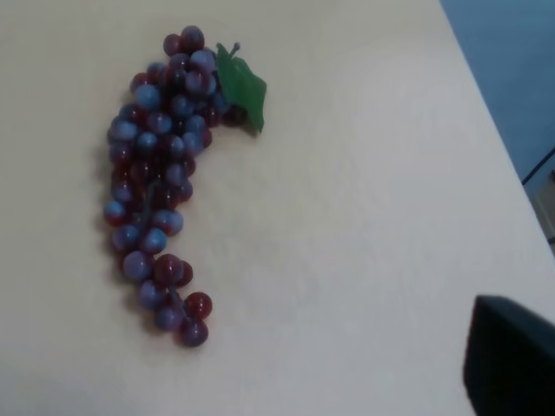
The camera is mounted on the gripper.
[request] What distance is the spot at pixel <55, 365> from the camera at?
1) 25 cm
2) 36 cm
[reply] 2
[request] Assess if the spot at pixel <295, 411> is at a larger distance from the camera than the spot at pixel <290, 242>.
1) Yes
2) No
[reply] 2
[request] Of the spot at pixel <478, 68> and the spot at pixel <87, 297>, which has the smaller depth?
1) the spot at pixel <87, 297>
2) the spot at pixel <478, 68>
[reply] 1
